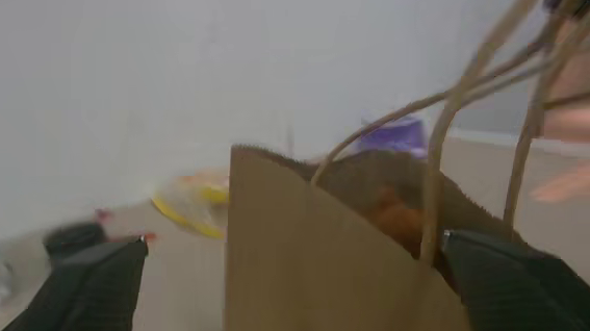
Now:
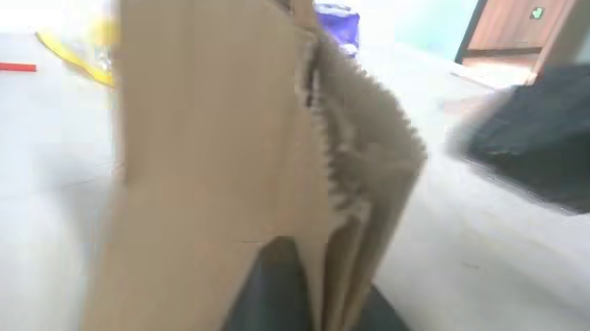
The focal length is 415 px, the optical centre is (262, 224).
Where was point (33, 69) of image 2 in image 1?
[154, 236]
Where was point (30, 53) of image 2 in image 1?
[149, 221]
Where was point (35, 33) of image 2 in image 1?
[151, 201]
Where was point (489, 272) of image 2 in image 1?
out of view
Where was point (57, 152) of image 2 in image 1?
[184, 309]
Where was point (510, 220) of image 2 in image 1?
out of view
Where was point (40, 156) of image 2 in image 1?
[171, 316]
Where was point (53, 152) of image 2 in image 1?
[181, 310]
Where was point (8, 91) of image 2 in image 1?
hidden
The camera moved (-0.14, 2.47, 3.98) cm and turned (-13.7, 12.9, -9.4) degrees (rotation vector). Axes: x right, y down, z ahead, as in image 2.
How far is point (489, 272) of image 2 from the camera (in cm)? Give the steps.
Same point in image 1: out of view, so can't triangulate
Estimated depth: about 24.8 cm
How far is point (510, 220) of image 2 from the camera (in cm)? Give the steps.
Same point in image 1: out of view, so can't triangulate
Estimated depth: about 30.1 cm
